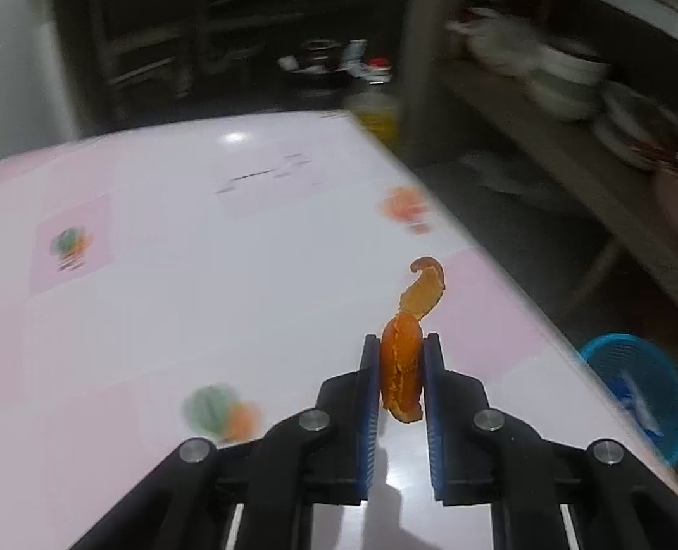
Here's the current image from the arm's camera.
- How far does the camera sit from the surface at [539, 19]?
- 31 in.
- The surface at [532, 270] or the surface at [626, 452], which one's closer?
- The surface at [626, 452].
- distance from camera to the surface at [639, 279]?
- 31 in.
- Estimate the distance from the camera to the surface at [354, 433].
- 3 in.
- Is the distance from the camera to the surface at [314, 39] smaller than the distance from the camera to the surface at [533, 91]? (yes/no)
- No.
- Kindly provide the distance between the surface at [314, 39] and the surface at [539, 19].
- 28 in.
